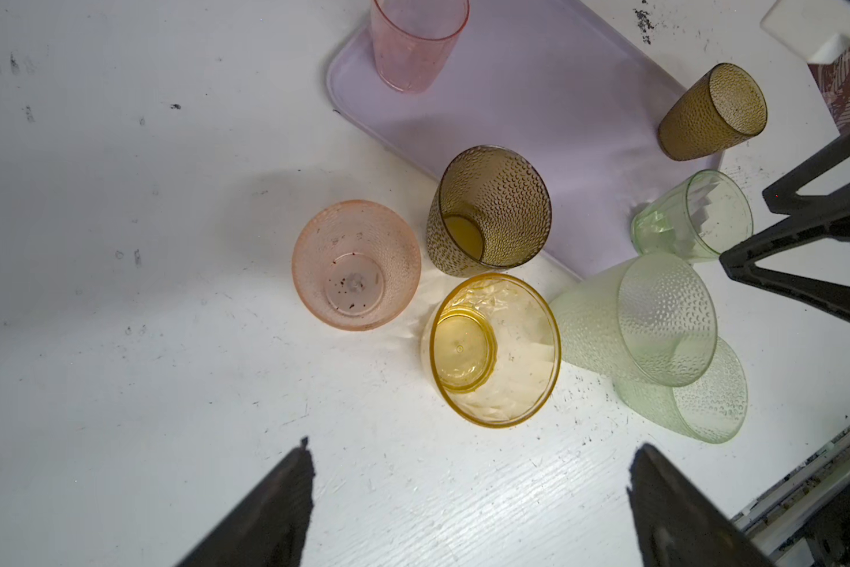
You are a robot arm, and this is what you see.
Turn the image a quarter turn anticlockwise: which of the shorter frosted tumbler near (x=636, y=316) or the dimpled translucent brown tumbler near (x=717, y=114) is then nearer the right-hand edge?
the shorter frosted tumbler
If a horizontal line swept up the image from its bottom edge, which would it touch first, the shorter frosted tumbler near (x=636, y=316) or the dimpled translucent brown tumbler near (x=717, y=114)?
the shorter frosted tumbler
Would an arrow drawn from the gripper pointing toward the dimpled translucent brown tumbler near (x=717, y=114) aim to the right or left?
right
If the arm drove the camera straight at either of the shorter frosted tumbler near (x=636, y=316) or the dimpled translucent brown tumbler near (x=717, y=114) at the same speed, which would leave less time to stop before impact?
the shorter frosted tumbler
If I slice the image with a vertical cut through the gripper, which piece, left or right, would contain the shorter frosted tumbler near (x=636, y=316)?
right
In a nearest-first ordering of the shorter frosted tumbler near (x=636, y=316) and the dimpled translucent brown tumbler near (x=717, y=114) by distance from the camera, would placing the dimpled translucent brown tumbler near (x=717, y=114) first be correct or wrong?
wrong
